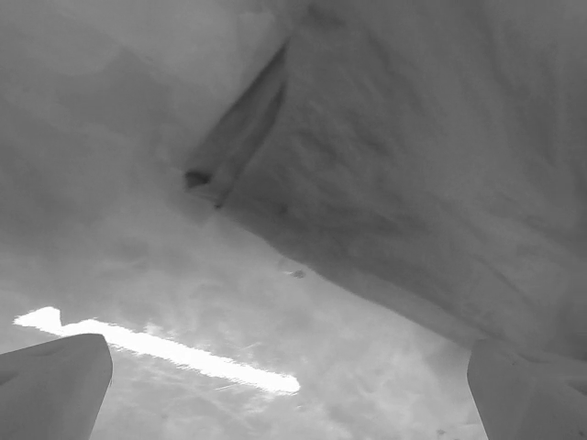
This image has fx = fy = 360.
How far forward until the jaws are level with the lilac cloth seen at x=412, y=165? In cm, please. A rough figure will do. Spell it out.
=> Nine centimetres.
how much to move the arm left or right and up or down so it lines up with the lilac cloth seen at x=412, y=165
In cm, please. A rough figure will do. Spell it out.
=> Right: six centimetres, up: two centimetres.
